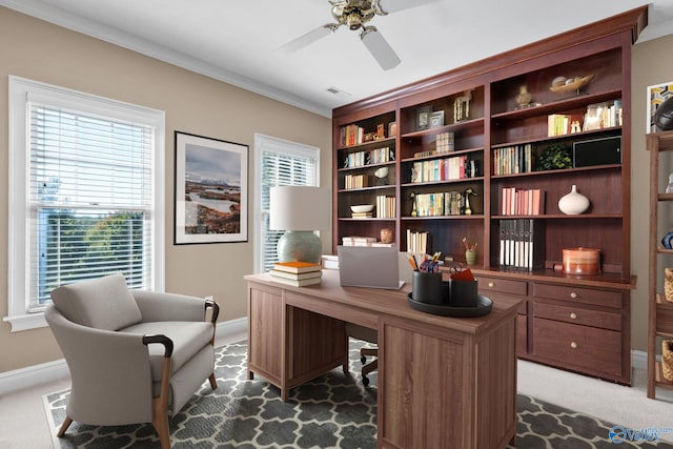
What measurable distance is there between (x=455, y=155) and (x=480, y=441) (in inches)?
120

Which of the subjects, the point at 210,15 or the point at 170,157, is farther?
the point at 170,157

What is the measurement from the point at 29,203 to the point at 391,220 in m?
3.48

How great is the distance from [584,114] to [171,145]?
12.2 feet

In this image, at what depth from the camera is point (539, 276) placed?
113 inches

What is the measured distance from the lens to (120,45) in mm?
2859

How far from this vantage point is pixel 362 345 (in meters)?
3.34

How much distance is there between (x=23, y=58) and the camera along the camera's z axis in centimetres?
243

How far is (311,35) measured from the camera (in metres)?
2.21

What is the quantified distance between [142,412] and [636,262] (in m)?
3.68

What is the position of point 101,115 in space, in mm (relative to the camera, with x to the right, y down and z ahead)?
(-1878, -874, 2787)

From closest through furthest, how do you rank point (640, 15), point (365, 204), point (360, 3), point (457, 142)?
point (360, 3) → point (640, 15) → point (457, 142) → point (365, 204)

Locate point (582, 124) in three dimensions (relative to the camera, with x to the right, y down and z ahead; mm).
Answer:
(2153, -876, 3059)

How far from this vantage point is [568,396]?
2.37 metres

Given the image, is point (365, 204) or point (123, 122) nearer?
point (123, 122)

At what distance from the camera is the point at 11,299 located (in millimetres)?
2396

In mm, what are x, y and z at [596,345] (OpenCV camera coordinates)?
(1957, 909, 2623)

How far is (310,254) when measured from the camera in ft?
7.68

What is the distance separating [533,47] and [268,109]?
271 centimetres

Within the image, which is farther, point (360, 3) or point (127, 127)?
point (127, 127)

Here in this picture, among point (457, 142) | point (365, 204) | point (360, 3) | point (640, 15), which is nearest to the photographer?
point (360, 3)

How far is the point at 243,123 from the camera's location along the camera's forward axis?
12.5ft

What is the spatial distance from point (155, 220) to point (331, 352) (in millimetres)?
1945
